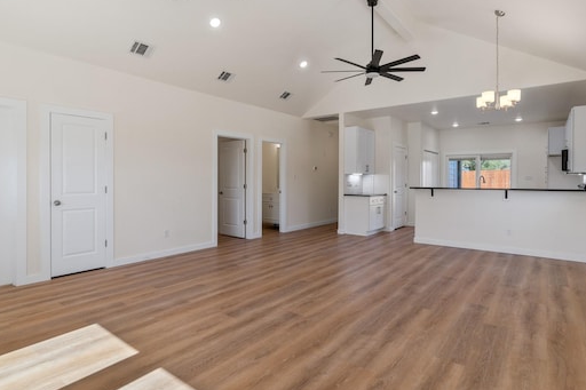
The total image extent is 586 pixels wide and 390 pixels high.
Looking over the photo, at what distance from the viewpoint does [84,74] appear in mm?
4559

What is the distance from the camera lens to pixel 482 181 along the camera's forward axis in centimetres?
891

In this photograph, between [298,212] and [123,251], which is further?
[298,212]

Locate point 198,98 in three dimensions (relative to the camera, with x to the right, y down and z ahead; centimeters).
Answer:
(-165, -171, 593)

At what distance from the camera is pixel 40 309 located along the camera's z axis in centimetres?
343

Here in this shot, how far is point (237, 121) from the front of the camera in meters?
6.61

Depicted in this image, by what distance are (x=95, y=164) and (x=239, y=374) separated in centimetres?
383

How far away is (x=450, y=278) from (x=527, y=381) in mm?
2168

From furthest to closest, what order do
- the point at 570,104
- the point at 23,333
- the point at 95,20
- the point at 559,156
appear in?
the point at 559,156, the point at 570,104, the point at 95,20, the point at 23,333

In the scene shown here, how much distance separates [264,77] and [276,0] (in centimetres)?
184

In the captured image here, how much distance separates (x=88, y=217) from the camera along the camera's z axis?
4.72 metres

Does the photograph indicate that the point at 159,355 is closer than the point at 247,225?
Yes

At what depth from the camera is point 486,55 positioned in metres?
5.32

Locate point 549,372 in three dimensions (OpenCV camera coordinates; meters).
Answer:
(1.66, 1.14, 2.12)

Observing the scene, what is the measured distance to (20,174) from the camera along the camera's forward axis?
162 inches

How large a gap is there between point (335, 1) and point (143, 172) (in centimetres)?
382

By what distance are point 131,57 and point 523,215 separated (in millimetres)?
6475

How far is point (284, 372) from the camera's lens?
221 cm

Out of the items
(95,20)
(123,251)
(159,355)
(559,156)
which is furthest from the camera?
(559,156)

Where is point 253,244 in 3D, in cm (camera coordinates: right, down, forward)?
(-74, 93, 651)

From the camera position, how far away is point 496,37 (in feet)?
15.7

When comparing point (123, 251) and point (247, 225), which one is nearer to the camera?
point (123, 251)

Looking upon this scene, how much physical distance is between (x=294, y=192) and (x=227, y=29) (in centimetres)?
416
